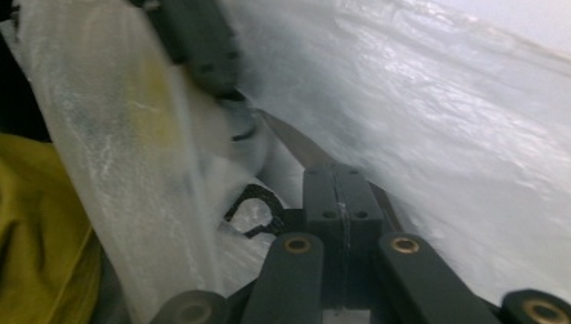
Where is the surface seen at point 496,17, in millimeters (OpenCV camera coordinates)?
(153, -104, 235)

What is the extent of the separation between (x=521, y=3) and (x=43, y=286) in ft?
1.291

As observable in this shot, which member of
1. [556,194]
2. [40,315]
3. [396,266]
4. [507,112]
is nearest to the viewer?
[396,266]

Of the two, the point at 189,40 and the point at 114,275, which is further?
the point at 114,275

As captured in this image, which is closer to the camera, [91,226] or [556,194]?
[556,194]

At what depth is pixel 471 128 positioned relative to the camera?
7.31 inches

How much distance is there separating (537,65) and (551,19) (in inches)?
2.18

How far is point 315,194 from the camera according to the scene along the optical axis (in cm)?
9.2

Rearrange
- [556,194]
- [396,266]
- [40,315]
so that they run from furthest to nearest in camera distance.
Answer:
[40,315] → [556,194] → [396,266]

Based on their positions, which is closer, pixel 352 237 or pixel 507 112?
pixel 352 237

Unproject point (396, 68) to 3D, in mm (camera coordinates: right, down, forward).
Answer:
(72, -60, 213)

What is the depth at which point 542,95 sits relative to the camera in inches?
7.65

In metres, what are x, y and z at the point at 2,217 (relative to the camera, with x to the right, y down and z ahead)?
(-0.190, 0.037, 0.231)

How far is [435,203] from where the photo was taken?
170mm

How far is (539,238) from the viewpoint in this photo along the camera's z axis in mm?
156

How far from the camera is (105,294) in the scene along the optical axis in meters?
0.251

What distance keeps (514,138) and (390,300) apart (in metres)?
0.167

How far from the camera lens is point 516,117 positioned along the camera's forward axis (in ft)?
0.620

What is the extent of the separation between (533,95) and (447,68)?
0.053 meters

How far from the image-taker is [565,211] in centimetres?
16.1

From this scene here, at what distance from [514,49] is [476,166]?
0.093 m

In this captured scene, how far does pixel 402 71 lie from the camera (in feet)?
0.694

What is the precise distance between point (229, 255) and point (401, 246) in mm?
97
